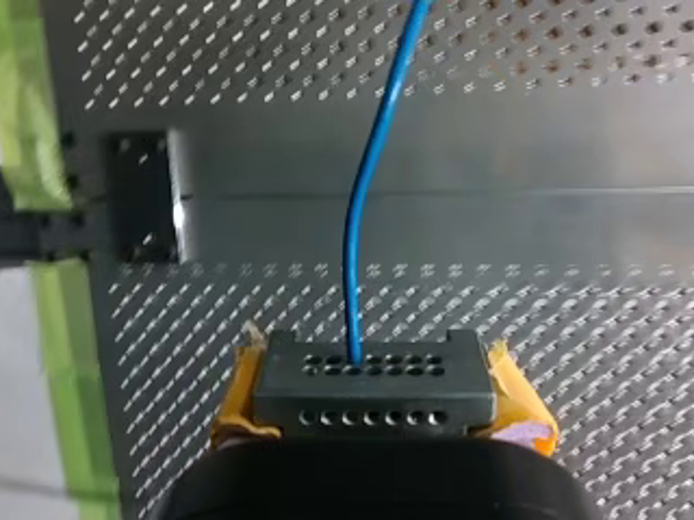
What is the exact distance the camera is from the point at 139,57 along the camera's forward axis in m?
0.480

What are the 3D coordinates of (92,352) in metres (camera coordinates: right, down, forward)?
(-0.211, 0.077, 0.545)

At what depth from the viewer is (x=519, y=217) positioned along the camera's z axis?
449 millimetres

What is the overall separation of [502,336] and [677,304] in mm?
119

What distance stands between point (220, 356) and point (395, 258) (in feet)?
0.541

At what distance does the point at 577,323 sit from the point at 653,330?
5.0 centimetres

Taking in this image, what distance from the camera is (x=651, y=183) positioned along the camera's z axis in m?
0.427

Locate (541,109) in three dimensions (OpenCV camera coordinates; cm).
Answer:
(12.8, -9.9, 43.1)

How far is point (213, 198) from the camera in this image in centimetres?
49.3

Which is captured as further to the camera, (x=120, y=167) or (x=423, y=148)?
(x=120, y=167)

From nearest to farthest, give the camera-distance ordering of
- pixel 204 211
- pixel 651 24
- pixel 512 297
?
pixel 651 24 < pixel 512 297 < pixel 204 211

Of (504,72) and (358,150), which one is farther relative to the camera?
(358,150)

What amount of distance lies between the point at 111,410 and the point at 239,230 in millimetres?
200

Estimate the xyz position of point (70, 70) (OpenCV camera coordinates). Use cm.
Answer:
(-20.4, -14.0, 49.4)

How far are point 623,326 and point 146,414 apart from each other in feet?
1.256

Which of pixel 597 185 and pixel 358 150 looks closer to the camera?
pixel 597 185

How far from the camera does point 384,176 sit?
46.2 cm

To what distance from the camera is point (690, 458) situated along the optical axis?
46.2cm

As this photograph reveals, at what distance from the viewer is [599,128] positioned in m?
0.426

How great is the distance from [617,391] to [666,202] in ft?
0.450

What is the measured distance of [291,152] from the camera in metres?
0.473

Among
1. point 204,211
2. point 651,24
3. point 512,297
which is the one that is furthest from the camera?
point 204,211

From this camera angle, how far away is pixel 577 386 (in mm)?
467
